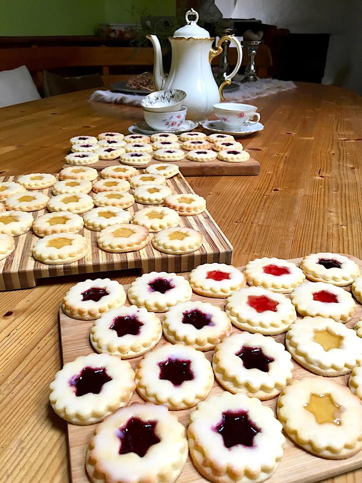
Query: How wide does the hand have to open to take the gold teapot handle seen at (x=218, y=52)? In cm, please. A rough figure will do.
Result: 8
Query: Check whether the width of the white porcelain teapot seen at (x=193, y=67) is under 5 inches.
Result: No.
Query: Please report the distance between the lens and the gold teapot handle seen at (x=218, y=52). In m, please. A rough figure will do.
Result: 1.33
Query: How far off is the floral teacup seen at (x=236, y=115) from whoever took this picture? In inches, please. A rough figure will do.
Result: 50
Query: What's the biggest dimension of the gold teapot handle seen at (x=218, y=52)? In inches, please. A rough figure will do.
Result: 6
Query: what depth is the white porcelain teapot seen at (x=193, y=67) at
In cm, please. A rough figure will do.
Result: 133
